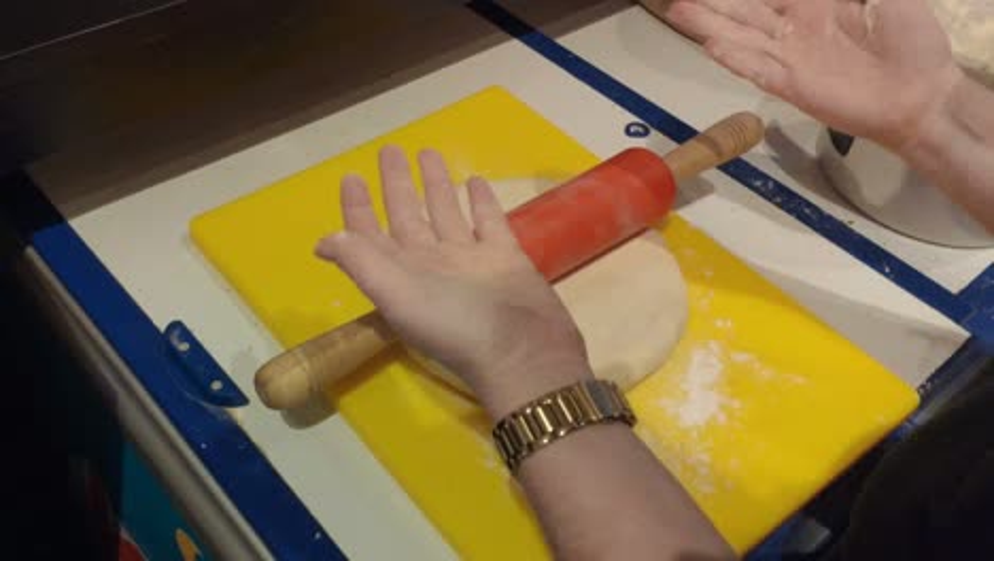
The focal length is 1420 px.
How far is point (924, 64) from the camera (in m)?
0.977
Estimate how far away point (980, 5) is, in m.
1.075
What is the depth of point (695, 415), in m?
0.955
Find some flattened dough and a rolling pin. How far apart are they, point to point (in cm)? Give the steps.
Flattened dough: at (612, 302), depth ~ 99.8 cm
Rolling pin: at (540, 236), depth ~ 97.3 cm
Difference in the image plane ~ 6.9 cm
Depth difference = 99.8 - 97.3 = 2.5 cm
Straight-line distance = sqrt(difference in the image plane**2 + depth difference**2) = sqrt(6.9**2 + 2.5**2) = 7.3 cm
